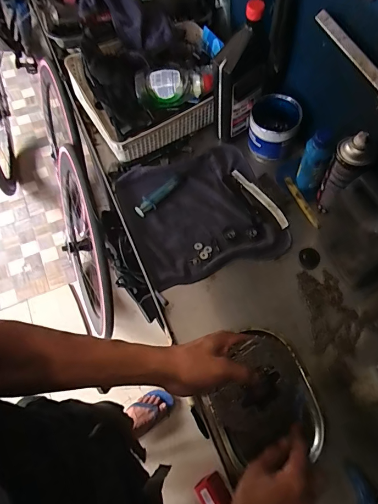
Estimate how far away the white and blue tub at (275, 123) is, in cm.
75.8
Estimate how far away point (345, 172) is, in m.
0.609
